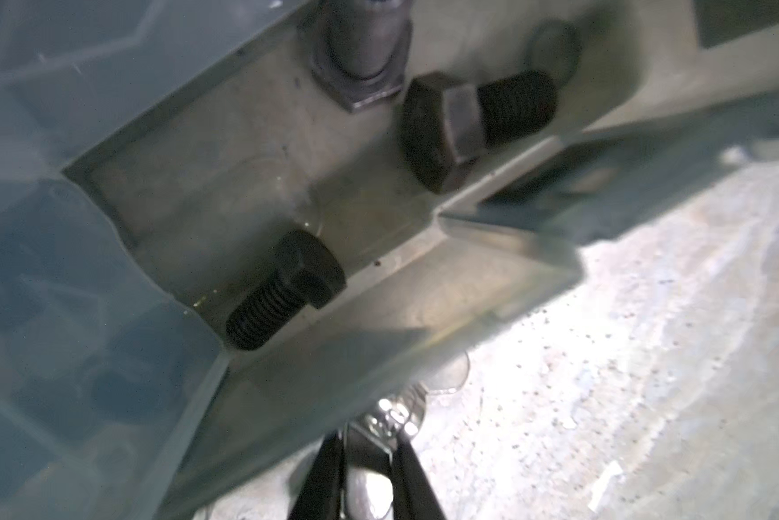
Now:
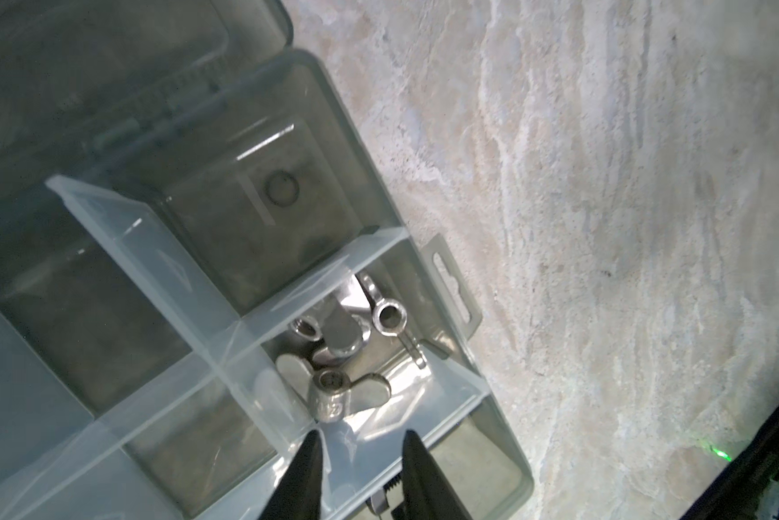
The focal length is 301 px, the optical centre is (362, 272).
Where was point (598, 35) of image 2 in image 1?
out of view
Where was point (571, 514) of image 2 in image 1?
out of view
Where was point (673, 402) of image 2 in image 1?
out of view
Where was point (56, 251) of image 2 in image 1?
out of view
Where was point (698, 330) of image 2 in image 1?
out of view
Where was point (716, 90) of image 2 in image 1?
out of view
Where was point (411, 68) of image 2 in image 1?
out of view
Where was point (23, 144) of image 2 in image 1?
out of view
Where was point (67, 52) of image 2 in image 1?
out of view
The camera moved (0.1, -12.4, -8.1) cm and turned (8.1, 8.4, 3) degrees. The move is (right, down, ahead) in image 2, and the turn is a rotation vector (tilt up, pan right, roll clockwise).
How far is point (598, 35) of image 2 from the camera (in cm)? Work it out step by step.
Same point in image 1: out of view, so can't triangulate
Estimated depth ≈ 18.2 cm
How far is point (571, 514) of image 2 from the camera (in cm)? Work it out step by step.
Same point in image 1: out of view, so can't triangulate
Estimated depth ≈ 21.5 cm
